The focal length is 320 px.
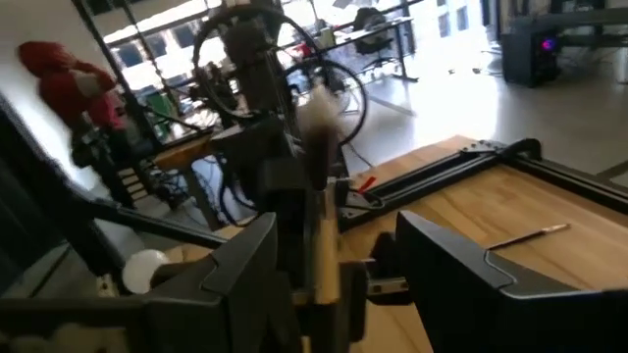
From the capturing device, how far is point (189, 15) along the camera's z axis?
3.708 meters

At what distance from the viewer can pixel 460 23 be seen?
4.228 metres

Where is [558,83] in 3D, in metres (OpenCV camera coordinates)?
(2.199, -0.804, 2.820)

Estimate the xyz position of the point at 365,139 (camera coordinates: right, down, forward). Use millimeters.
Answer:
(506, -326, 3038)

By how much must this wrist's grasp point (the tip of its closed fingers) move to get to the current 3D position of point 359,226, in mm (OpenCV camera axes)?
(77, 77, 482)

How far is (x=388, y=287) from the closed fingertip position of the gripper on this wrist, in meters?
0.140

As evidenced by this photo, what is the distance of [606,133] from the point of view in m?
1.975

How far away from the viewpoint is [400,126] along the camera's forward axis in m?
3.062

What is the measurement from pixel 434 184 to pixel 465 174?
67 millimetres

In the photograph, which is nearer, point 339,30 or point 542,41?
point 542,41

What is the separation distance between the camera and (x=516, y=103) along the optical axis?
2724 millimetres

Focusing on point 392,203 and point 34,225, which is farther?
point 34,225

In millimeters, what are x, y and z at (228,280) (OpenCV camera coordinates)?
(-16, 21, 62)

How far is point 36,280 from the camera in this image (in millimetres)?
2499

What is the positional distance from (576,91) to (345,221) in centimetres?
301.1

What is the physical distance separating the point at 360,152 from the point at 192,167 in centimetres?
162.6

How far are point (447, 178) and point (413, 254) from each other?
1.871 ft

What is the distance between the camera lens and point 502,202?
0.528 m

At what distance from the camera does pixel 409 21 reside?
4.134 meters

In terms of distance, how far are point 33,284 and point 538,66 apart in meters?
4.619

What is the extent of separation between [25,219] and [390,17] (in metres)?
4.508

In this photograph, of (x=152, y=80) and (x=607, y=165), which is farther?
(x=152, y=80)

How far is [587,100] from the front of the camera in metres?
2.413

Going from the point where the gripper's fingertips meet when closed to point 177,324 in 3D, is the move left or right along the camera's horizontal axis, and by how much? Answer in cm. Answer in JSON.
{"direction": "left", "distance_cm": 2.8}

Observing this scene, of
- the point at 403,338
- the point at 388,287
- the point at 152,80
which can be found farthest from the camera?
the point at 152,80

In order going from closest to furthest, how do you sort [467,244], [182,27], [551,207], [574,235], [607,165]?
[467,244] < [574,235] < [551,207] < [607,165] < [182,27]

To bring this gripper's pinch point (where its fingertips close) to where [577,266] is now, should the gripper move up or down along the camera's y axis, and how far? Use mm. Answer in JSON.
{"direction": "down", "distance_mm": 96}
